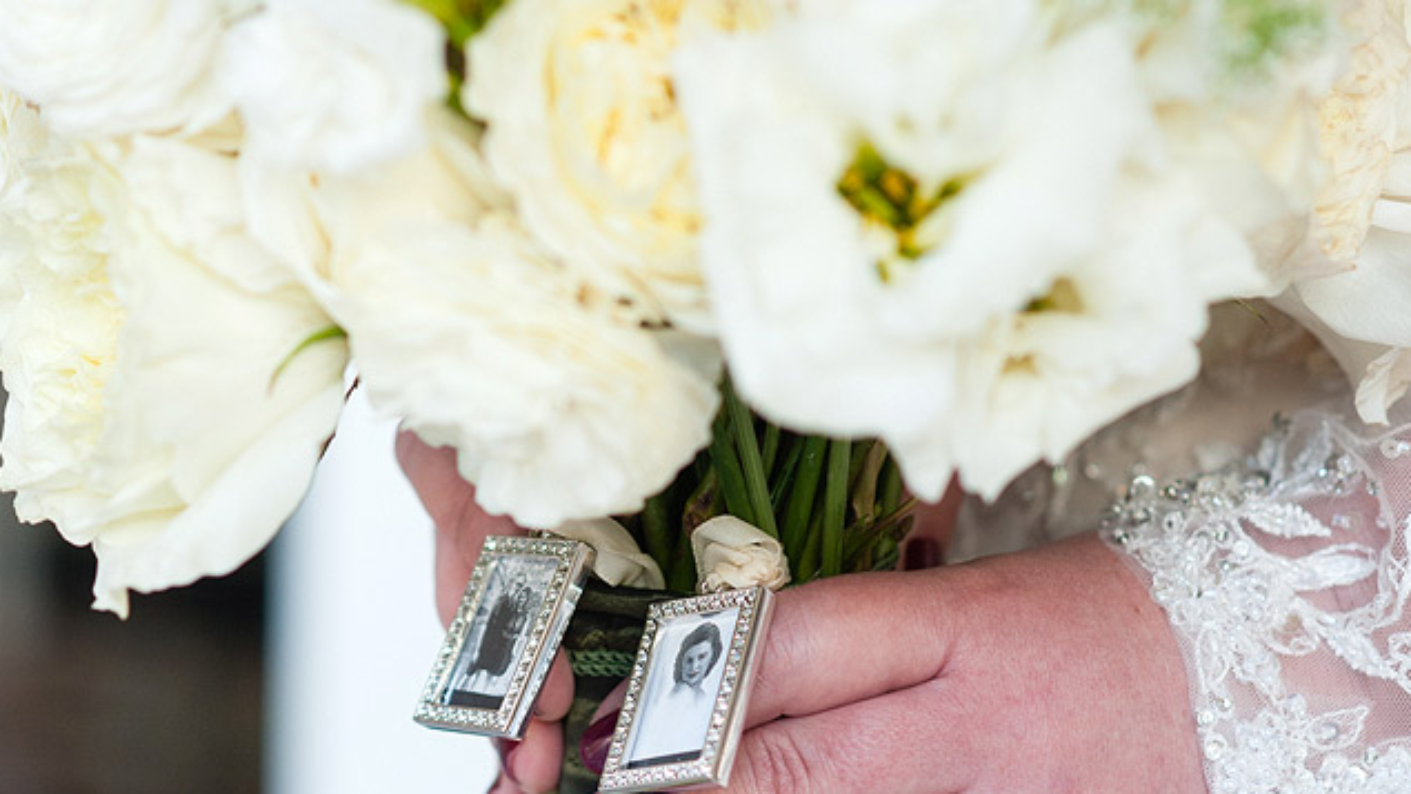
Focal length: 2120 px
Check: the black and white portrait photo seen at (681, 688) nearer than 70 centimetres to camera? Yes
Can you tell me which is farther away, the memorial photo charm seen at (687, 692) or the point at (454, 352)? The memorial photo charm seen at (687, 692), it's more distant.
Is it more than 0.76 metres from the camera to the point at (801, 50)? No
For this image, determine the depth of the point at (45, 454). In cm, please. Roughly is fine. 39 centimetres, roughly.
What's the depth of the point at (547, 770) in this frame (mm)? Maybe 491 millimetres.
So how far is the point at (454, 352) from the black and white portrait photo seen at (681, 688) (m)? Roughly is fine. The distance is about 0.10 metres.
